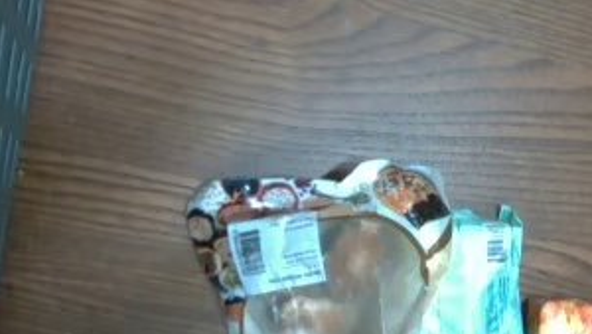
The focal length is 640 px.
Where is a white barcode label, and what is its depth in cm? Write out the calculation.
Location: (279, 255)
Opposite edges: (236, 260), (318, 246)
Size in pixels = √((318 - 236)² + (260 - 246)²) = 83 px
Actual size ≈ 4.6 cm
Distance = focal length × actual size / size in pixels = 640 × 4.6 / 83 = 35.5 cm
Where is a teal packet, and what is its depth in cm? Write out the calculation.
Location: (470, 329)
Opposite edges: (427, 315), (520, 311)
Size in pixels = √((520 - 427)² + (315 - 311)²) = 93 px
Actual size ≈ 5.6 cm
Distance = focal length × actual size / size in pixels = 640 × 5.6 / 93 = 38.5 cm
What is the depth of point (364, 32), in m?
0.396
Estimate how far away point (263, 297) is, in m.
0.342
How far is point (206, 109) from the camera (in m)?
0.369
